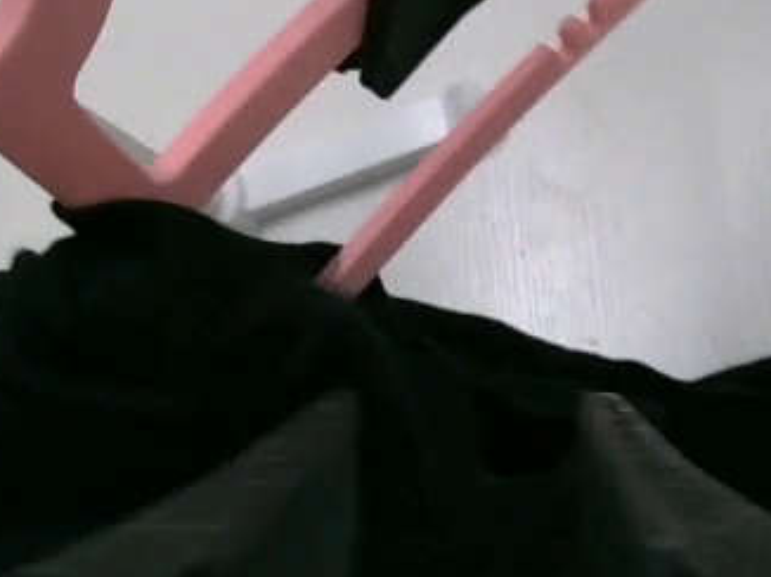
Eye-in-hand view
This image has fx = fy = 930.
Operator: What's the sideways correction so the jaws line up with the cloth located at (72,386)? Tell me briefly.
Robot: Just about 7 cm left.
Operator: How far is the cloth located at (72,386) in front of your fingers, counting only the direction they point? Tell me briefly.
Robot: Still 1 cm.
